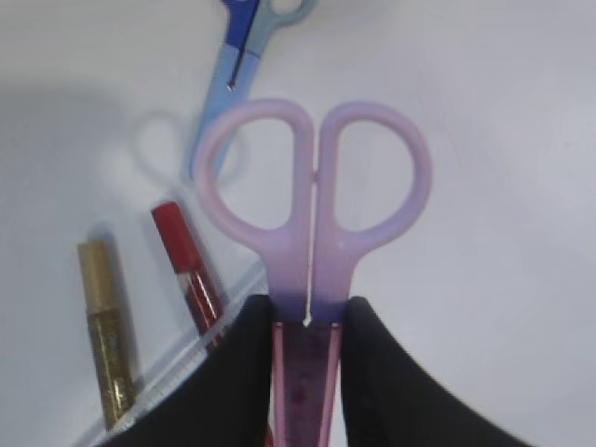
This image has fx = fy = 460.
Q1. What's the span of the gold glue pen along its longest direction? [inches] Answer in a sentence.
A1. It measures roughly 3.2 inches.

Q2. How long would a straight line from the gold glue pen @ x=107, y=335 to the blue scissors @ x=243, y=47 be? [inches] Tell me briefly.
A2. Looks like 6.0 inches.

